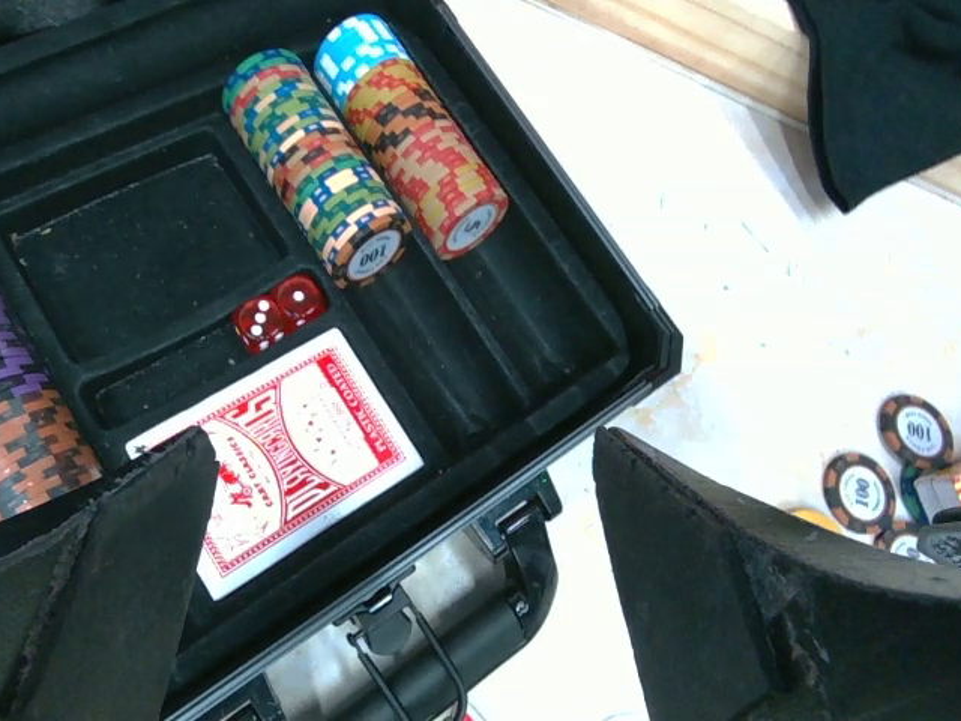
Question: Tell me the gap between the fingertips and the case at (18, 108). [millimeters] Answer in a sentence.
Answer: From the end effector fingertips to the case at (18, 108) it is 193 mm.

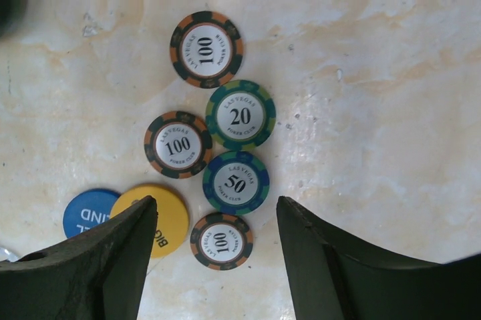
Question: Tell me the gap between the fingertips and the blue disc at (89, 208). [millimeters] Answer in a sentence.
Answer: From the end effector fingertips to the blue disc at (89, 208) it is 86 mm.

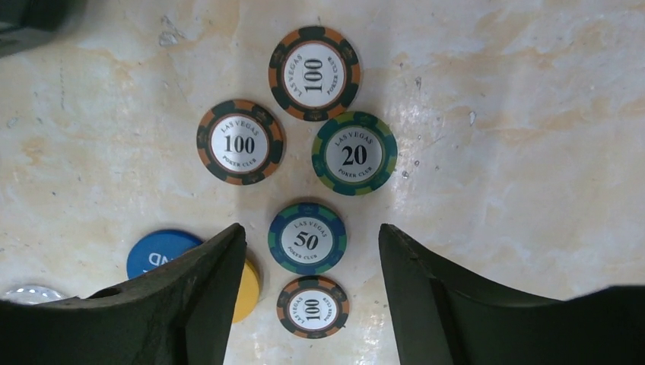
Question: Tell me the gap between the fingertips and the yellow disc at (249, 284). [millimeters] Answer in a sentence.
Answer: From the end effector fingertips to the yellow disc at (249, 284) it is 51 mm.

